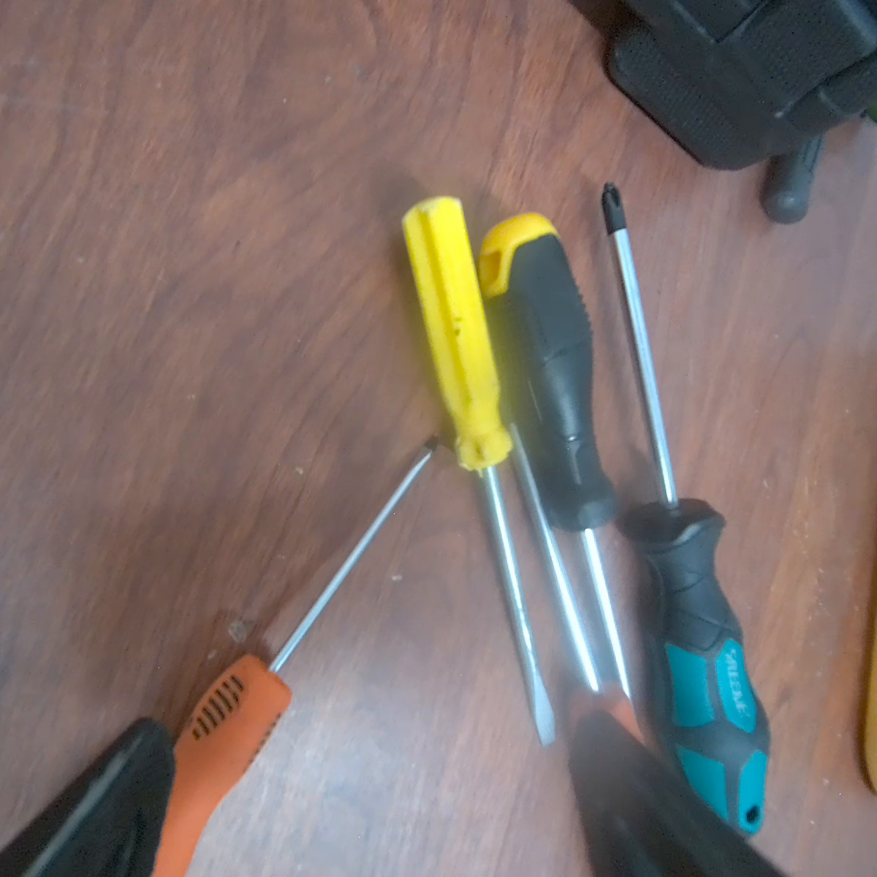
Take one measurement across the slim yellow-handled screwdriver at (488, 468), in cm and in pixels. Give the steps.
True size ≈ 16.3 cm
Edge pixels: (428, 200), (550, 742)
Size in the image = √((550 - 428)² + (742 - 200)²) = 556 px
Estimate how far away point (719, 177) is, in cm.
19.5
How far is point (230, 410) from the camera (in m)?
0.12
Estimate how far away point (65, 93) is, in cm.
11.1
